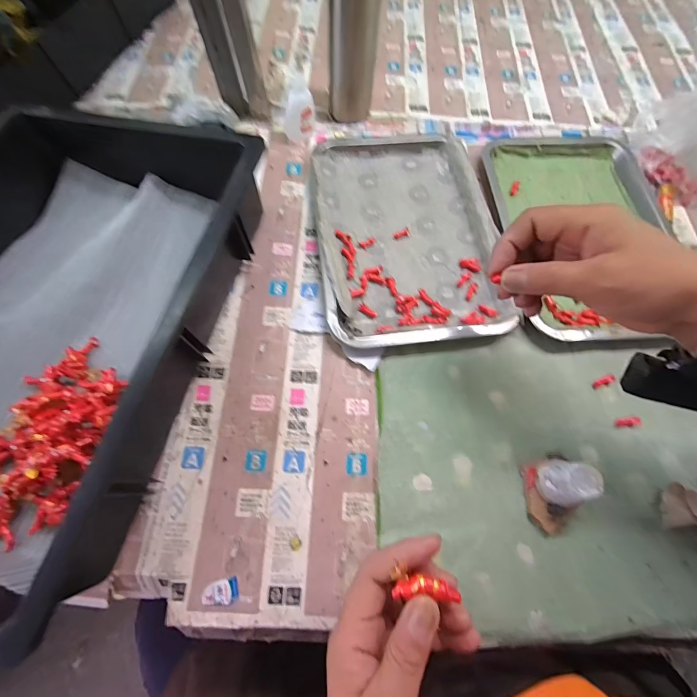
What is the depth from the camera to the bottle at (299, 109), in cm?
45.3
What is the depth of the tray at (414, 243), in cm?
42.0
